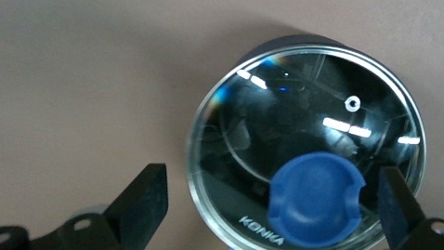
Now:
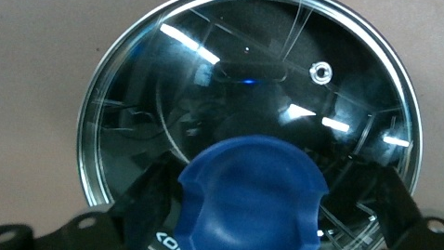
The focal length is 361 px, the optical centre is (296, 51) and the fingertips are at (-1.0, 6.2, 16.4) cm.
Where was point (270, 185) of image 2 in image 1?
[327, 183]
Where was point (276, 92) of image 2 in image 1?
[322, 118]
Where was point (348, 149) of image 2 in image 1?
[370, 151]
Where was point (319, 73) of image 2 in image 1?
[351, 104]
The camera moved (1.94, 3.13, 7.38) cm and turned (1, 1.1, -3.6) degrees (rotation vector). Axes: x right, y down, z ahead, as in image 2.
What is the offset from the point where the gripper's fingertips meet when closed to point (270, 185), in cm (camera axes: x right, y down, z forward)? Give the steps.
In image 1: (327, 183)
Lens distortion: small
With the camera's turn undone = (327, 183) rotated by (-1, -1.1, 3.6) degrees = (312, 191)
Shift in x = 312 - 270 = 42 px
Pixels from centre = 312 - 296 = 16 px
Depth = (focal length * move right - pixels from centre * move ahead) / shift = (361 * 1.94 - 16 * 7.38) / 42 = (700.34 - 118.08) / 42 = 582.26 / 42 = 13.9 cm
Right of the camera = (x - centre x) * depth / focal length = (270 - 296) * 13.9 / 361 = -1.0 cm
Down from the camera = (y - centre y) * depth / focal length = (185 - 51) * 13.9 / 361 = 5.2 cm
From the fingertips = (right, down, depth) - fingertips = (-1.0, 5.2, 13.9) - (-1.0, 6.2, 16.4) = (0.0, -1.0, -2.5) cm
Between the fingers? maybe
